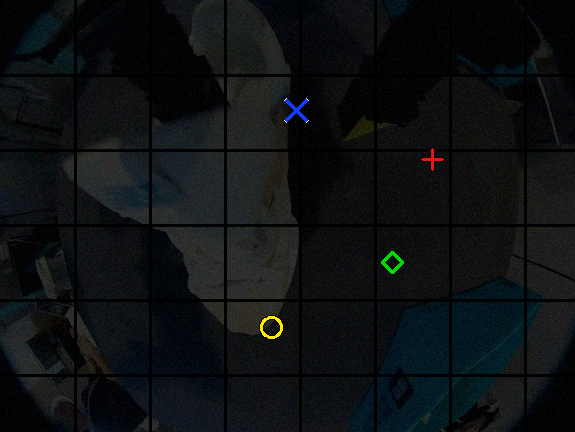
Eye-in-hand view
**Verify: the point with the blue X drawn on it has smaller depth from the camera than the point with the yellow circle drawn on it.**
Yes

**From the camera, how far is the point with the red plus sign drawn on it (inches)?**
7.6

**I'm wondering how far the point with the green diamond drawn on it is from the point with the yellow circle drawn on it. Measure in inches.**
6.5

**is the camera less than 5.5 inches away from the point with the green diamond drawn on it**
No

